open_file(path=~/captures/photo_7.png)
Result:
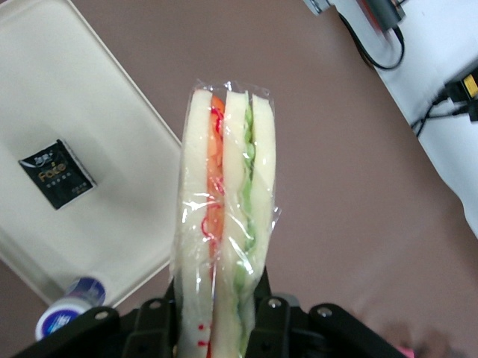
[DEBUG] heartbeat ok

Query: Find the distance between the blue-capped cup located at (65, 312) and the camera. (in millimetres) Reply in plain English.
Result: The distance from the camera to the blue-capped cup located at (65, 312) comes out to 309 millimeters.
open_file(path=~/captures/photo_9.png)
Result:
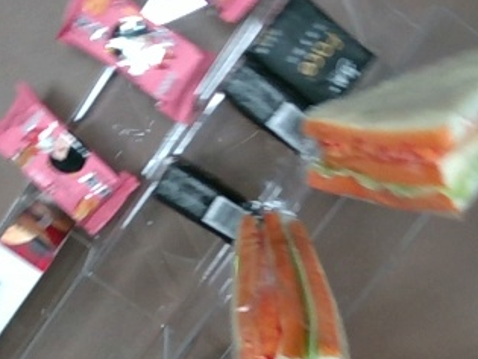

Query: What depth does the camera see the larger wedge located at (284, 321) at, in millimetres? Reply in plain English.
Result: The camera is separated from the larger wedge located at (284, 321) by 303 millimeters.
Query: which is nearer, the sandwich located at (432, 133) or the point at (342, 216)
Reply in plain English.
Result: Comparing the sandwich located at (432, 133) and the point at (342, 216), the smaller distance from the camera belongs to the sandwich located at (432, 133).
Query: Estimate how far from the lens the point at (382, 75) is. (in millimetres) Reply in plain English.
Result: The point at (382, 75) lies at roughly 410 millimeters from the camera.
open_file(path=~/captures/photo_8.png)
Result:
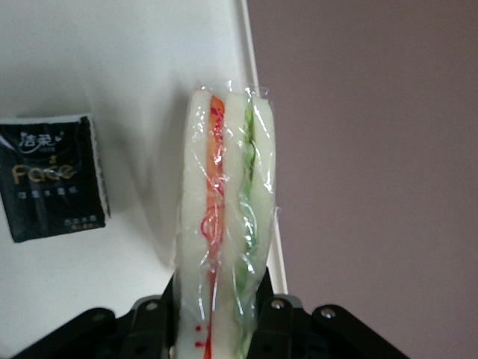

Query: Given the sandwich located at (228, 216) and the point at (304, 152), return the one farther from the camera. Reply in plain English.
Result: As for the sandwich located at (228, 216) and the point at (304, 152), the farther away is the point at (304, 152).
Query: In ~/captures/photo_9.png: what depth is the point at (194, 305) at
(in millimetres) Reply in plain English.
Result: Along the camera's viewing axis, the point at (194, 305) is 539 millimeters out.
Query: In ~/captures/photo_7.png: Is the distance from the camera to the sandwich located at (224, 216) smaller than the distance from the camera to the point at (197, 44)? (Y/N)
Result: Y.
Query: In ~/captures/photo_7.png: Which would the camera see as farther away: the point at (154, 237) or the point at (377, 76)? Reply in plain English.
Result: Of the point at (154, 237) and the point at (377, 76), the one farther from the camera is the point at (377, 76).
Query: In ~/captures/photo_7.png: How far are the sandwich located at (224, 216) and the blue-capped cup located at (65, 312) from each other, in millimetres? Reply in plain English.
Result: The actual distance between the sandwich located at (224, 216) and the blue-capped cup located at (65, 312) is close to 286 millimeters.
